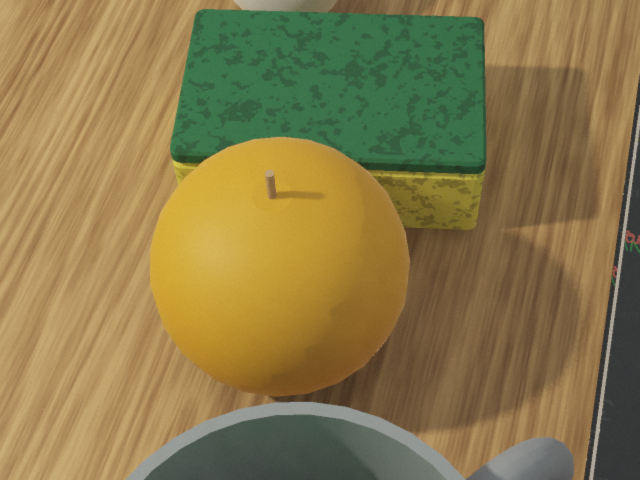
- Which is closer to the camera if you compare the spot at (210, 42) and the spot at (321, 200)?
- The spot at (321, 200)
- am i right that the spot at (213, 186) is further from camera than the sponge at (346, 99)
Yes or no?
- No
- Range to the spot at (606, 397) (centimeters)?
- 31.5 centimeters
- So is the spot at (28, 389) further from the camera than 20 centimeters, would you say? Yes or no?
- Yes
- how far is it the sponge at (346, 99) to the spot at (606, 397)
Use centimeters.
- 12.8 centimeters
